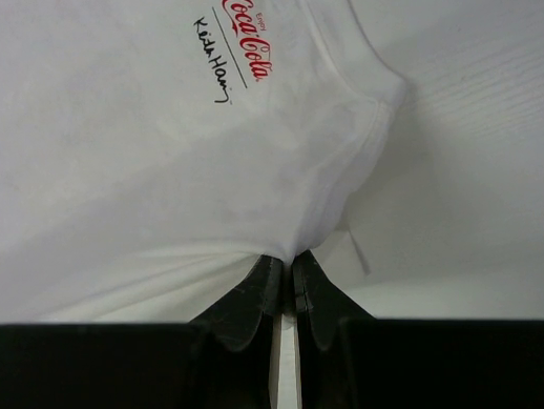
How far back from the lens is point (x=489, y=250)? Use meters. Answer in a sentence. The estimated depth of point (x=489, y=250) from the camera is 0.247 meters.
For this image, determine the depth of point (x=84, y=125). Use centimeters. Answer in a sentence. The distance from the camera to point (x=84, y=125) is 33.9 centimeters.
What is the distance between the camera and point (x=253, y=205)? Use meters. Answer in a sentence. In camera coordinates, point (x=253, y=205) has a depth of 0.284 meters.
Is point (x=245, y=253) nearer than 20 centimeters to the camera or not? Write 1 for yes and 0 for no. 0
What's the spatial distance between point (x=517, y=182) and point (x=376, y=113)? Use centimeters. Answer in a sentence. The estimated distance from point (x=376, y=113) to point (x=517, y=182) is 9.2 centimeters.
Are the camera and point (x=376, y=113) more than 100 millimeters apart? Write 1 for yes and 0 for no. 1
